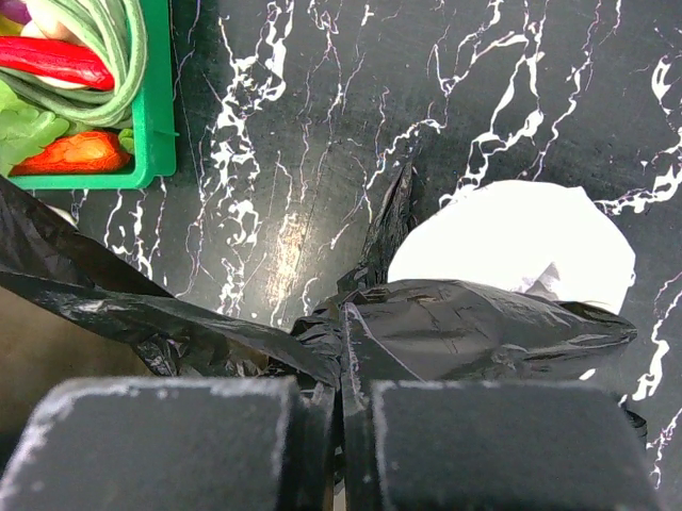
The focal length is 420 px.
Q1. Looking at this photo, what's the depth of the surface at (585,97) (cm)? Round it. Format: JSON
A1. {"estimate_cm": 31}

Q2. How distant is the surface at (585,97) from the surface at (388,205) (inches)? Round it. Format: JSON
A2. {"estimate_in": 7}

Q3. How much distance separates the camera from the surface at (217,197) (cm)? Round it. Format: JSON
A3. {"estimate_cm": 40}

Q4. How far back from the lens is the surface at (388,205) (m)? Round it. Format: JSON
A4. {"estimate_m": 0.36}

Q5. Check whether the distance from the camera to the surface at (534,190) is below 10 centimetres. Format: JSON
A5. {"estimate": false}

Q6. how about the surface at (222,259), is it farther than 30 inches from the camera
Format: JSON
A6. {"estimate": false}

